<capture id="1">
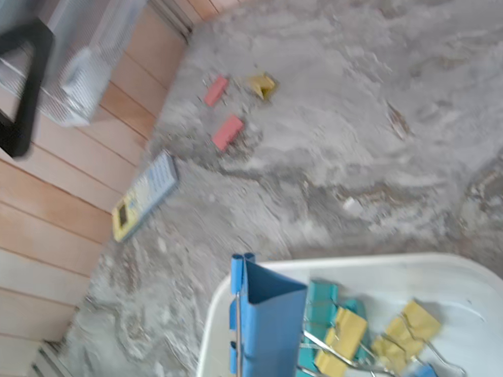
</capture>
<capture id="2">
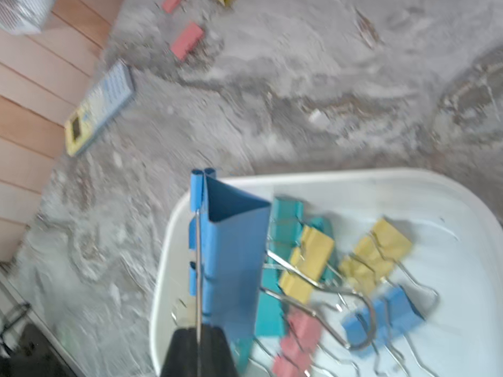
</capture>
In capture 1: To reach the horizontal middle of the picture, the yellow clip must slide left.
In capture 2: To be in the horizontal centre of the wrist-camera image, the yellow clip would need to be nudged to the left.
